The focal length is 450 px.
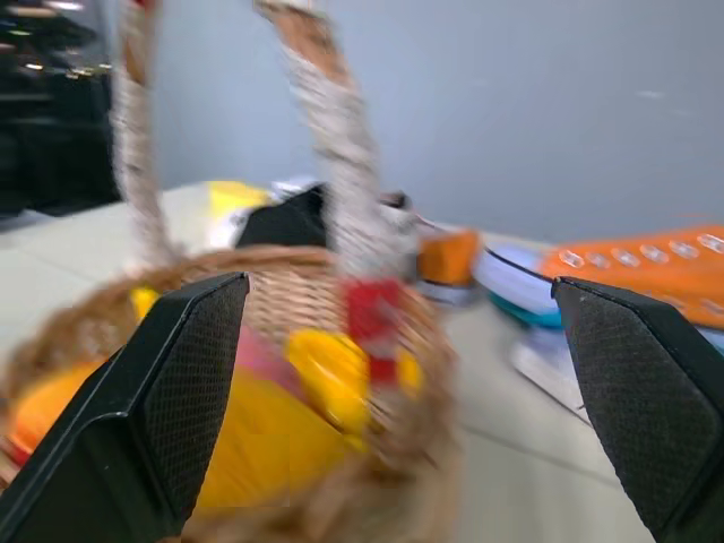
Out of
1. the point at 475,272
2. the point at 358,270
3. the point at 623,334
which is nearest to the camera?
the point at 623,334

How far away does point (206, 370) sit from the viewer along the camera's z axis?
7.8cm

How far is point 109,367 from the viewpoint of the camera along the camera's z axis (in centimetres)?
6.5

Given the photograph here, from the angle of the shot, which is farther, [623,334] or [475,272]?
[475,272]

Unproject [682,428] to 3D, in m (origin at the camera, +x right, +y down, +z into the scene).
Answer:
(0.046, 0.022, 0.062)

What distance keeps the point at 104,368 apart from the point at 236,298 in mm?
36

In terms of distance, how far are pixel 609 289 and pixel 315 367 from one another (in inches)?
6.60

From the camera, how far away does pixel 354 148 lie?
5.05 inches

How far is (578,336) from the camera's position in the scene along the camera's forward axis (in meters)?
0.093

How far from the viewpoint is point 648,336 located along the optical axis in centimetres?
7.0

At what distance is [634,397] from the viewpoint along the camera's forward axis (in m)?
0.073

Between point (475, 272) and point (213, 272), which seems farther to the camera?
point (475, 272)

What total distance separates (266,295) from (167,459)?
0.241 meters

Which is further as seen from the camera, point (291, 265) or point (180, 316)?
point (291, 265)

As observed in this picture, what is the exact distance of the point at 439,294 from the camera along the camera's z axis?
43.4 centimetres

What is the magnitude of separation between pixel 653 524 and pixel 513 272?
0.317 meters

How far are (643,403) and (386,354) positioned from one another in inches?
3.00

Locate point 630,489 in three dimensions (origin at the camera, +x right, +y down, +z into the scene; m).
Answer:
(0.045, 0.036, 0.073)

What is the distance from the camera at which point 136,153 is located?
22.7 cm

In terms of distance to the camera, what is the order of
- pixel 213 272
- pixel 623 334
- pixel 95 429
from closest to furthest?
pixel 95 429 < pixel 623 334 < pixel 213 272

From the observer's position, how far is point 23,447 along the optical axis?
0.478 feet

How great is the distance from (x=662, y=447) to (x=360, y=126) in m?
0.103

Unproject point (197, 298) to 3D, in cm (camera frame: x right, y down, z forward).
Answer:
(-2.7, 0.5, 7.6)
